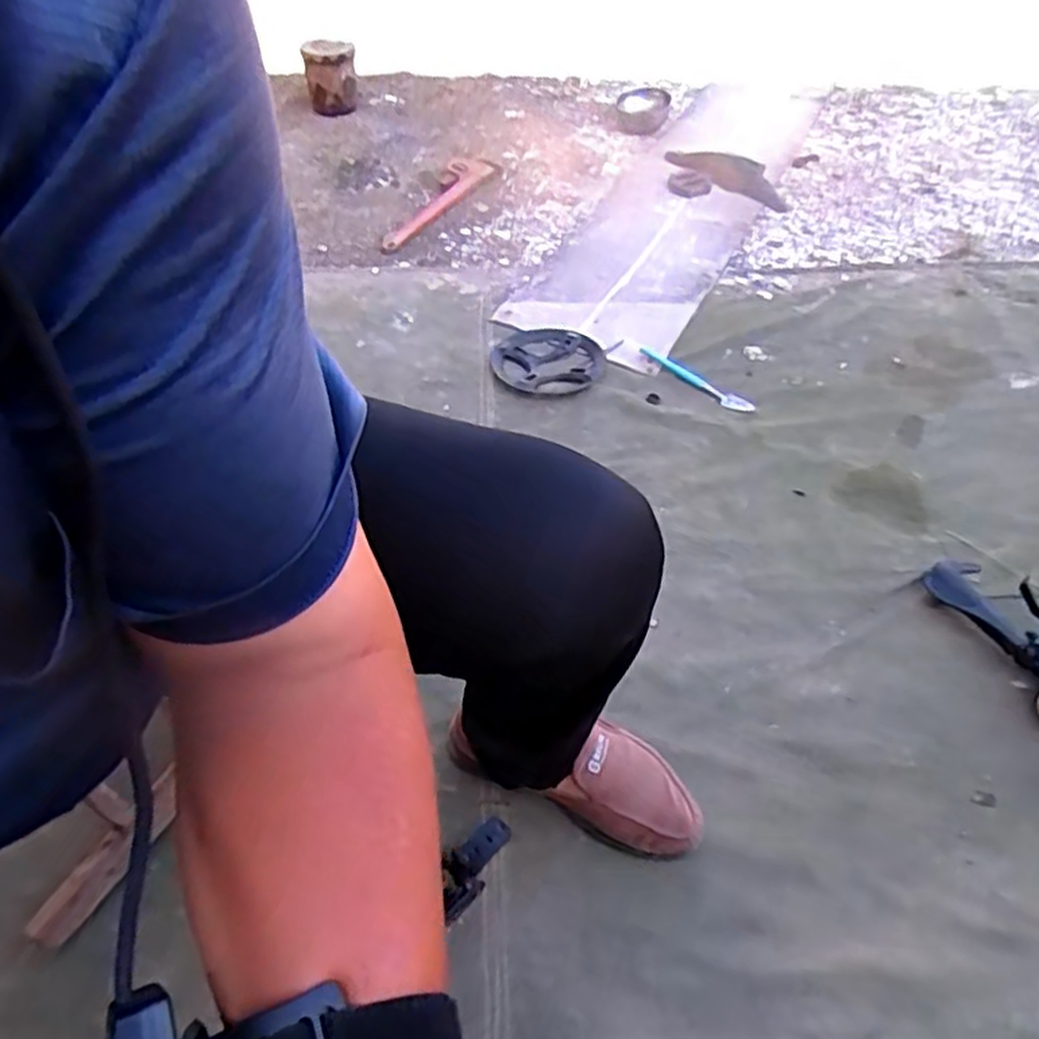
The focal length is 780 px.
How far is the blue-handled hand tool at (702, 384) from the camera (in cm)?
121.6
